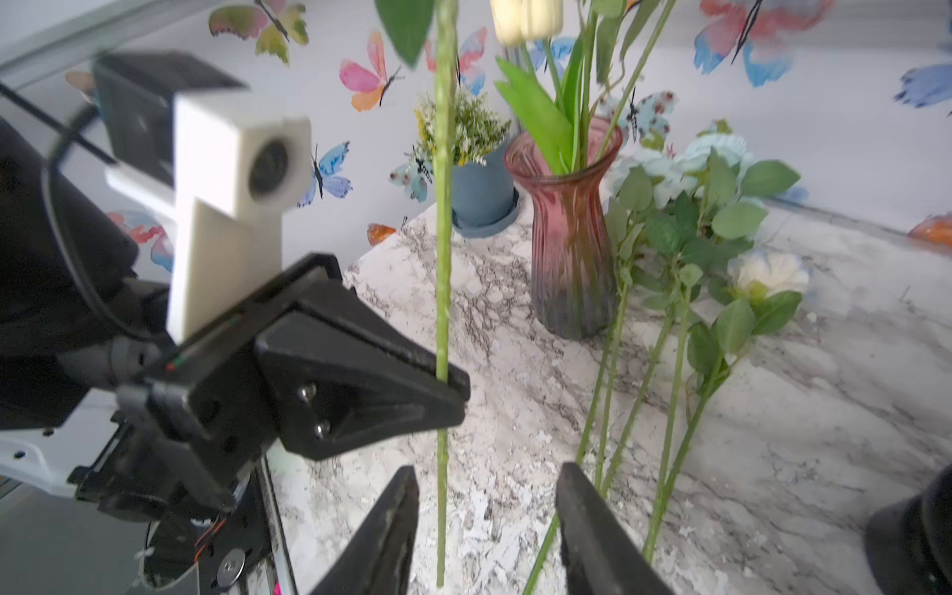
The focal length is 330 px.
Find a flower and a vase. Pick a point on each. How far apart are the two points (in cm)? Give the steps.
Flower: at (761, 271), depth: about 34.1 cm
Vase: at (484, 193), depth: about 52.9 cm
Difference across the image: about 30.9 cm
Depth difference = 52.9 - 34.1 = 18.8 cm
Distance = sqrt(difference across the image^2 + depth difference^2) = sqrt(30.9^2 + 18.8^2) = 36.2 cm
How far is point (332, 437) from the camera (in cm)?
13.6
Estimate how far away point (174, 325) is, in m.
0.115
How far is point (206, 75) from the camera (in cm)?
9.4
